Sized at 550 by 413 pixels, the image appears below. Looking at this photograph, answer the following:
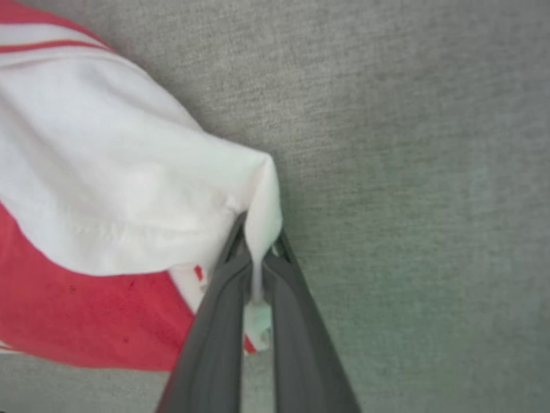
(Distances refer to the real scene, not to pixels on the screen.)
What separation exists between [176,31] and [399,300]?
0.128m

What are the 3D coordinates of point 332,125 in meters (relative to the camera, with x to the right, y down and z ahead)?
(0.020, -0.028, 0.099)

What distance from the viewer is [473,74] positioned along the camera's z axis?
0.291ft

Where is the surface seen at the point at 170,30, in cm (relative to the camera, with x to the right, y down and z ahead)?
(-3.8, -6.4, 9.6)

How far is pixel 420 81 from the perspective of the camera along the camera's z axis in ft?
0.303

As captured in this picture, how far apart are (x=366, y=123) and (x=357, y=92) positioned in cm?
1.1

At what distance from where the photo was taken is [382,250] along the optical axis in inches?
4.16

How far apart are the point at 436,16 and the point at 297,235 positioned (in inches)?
3.27

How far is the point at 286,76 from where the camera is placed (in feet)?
0.316

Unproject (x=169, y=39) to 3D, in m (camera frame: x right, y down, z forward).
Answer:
(-0.038, -0.061, 0.097)

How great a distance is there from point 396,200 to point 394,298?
37mm

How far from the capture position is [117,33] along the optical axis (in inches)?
3.87

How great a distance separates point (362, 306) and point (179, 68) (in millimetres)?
112

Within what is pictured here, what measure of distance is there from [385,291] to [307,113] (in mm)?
71

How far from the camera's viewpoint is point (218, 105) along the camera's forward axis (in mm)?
101

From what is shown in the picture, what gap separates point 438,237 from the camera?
102 mm

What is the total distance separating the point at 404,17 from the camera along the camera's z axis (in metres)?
0.088

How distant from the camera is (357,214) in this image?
104 millimetres
